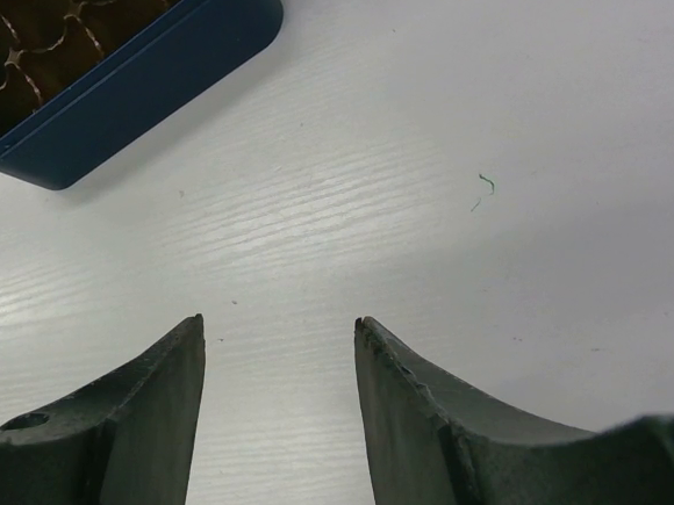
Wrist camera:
Along the approach axis only, how far from the fingertips to the brown gridded insert? Roughly 0.197 m ahead of the tips.
left or right to line up w/ the dark blue gridded box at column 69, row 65? Left, no doubt.
How far does the hand have to reach forward to get level with the dark blue gridded box? Something like 0.183 m.
On which side, left or right, of the fingers is the brown gridded insert? Left, judging by the image.
